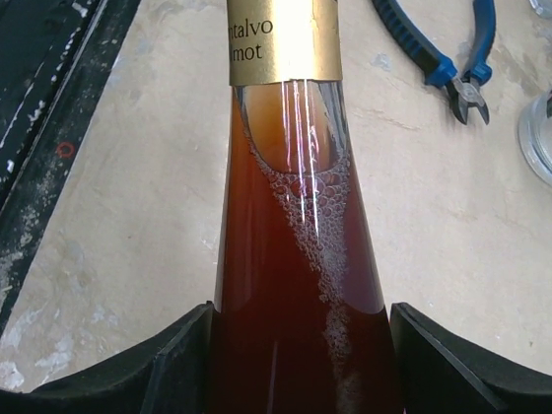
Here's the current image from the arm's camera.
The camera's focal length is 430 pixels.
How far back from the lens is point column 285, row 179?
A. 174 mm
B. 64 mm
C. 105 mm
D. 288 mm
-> C
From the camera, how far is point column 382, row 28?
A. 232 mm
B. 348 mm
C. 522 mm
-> B
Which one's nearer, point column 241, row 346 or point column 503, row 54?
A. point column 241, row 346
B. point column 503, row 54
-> A
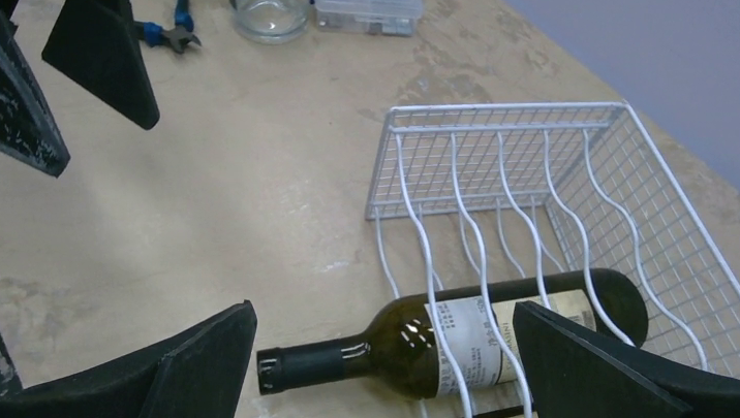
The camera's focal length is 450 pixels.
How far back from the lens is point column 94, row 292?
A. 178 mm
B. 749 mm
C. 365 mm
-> C
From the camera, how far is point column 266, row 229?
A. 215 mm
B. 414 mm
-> B
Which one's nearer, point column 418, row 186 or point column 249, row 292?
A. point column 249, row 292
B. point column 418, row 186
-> A
